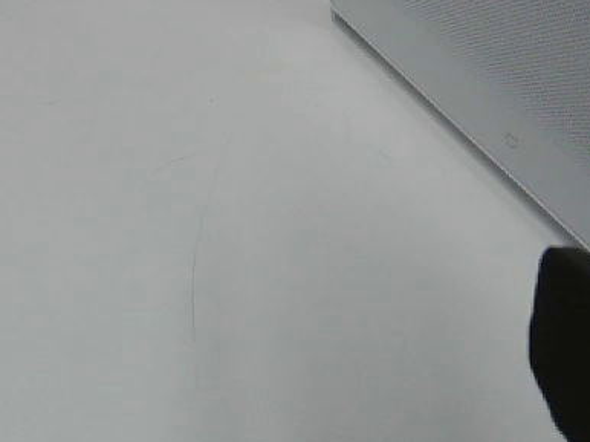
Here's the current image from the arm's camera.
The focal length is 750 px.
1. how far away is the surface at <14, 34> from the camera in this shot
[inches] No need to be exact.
21
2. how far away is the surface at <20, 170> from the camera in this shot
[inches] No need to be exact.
18
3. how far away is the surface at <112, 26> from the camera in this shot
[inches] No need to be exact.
22
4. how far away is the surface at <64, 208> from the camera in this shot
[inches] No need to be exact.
18
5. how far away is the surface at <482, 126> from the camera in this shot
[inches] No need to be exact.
18
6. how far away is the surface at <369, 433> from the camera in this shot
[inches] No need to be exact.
15
